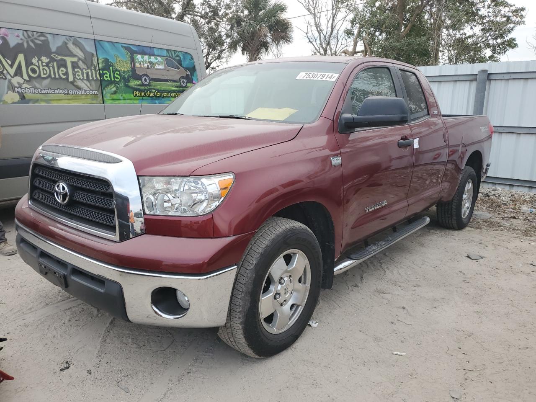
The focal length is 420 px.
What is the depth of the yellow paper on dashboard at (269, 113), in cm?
294.5
